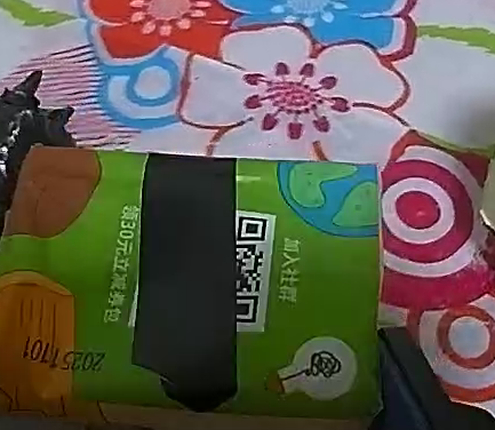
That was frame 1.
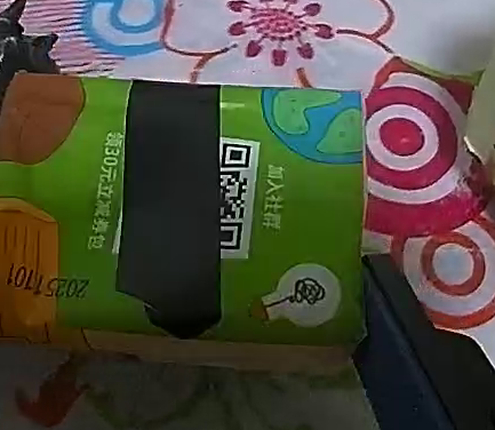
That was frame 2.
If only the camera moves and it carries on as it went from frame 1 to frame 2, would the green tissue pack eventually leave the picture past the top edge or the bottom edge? the top edge
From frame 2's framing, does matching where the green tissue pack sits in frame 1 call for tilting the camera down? no
